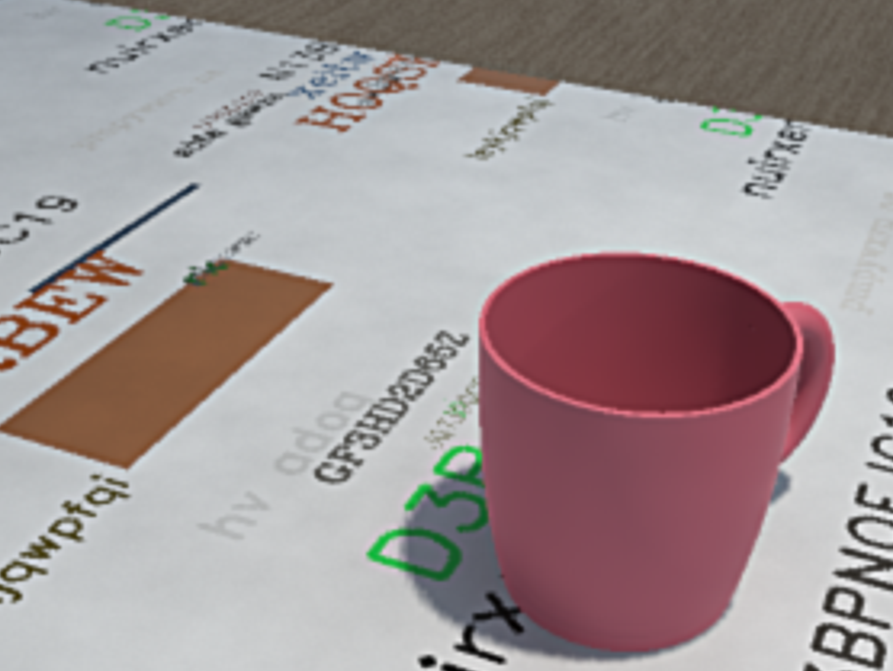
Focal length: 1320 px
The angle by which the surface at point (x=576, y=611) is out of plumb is 11 deg.
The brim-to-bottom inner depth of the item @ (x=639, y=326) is 7.0 cm.
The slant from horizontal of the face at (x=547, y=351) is 87 deg.
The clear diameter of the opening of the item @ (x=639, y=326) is 7.5 cm.
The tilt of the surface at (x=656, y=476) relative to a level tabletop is 89 deg.
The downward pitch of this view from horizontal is 31 deg.
